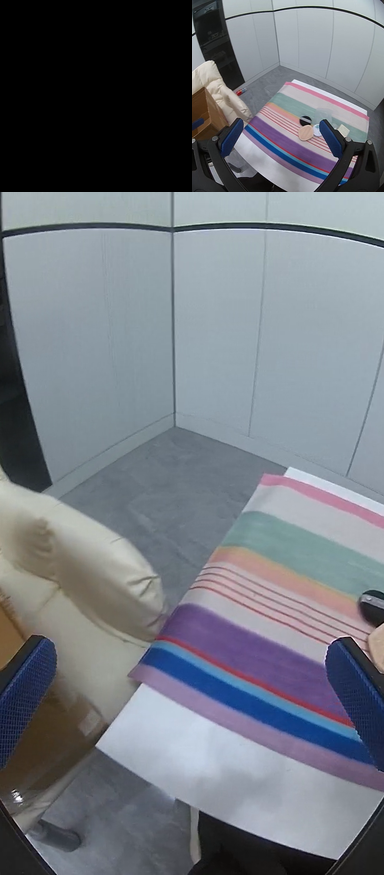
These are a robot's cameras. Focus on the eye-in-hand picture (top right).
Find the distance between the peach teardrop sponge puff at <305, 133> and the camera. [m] 0.344 meters
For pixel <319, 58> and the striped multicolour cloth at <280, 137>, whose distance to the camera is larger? pixel <319, 58>
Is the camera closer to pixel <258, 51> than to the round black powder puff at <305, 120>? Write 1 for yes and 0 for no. 0
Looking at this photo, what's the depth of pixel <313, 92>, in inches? 20.7 inches
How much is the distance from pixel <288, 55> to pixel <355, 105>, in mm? 1251 millimeters
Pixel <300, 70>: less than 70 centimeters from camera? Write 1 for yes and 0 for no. 0
